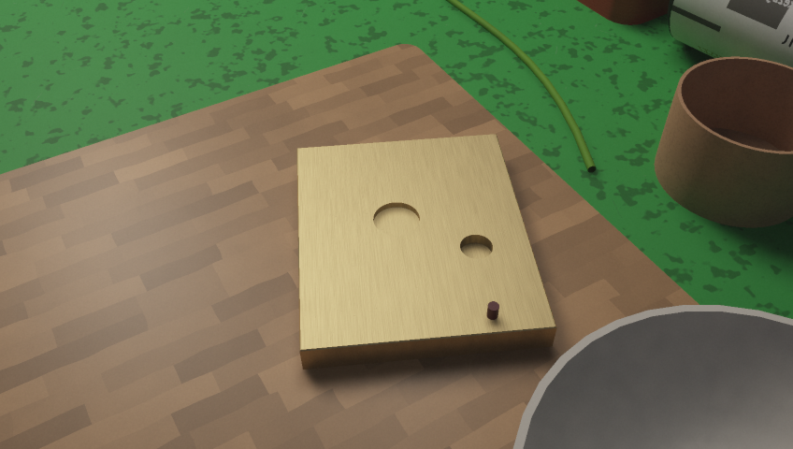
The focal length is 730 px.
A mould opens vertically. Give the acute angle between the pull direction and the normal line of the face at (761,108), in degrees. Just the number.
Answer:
89
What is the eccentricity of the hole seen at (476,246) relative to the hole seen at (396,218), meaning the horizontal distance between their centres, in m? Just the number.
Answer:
0.04
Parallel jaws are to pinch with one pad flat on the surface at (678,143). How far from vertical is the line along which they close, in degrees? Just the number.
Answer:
89
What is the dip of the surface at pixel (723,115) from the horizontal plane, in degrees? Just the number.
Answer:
89
